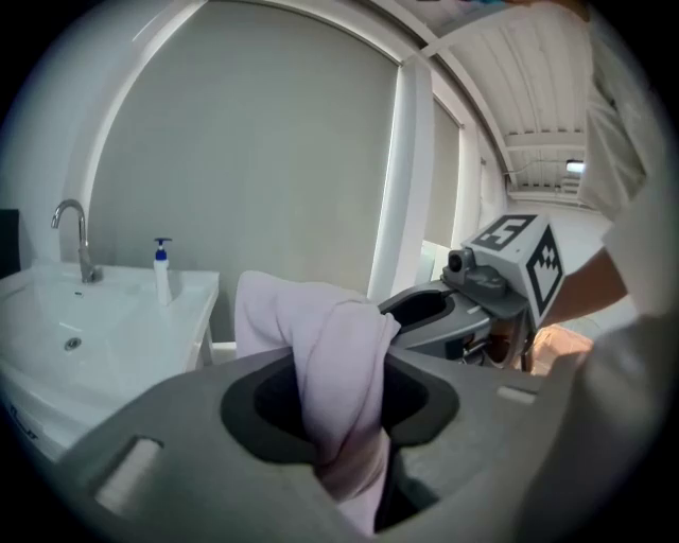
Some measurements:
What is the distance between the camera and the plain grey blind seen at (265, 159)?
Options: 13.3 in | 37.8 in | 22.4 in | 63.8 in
22.4 in
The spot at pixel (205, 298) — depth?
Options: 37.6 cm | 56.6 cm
37.6 cm
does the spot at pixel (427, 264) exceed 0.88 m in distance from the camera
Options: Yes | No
Yes
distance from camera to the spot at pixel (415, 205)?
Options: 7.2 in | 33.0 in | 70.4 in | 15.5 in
33.0 in
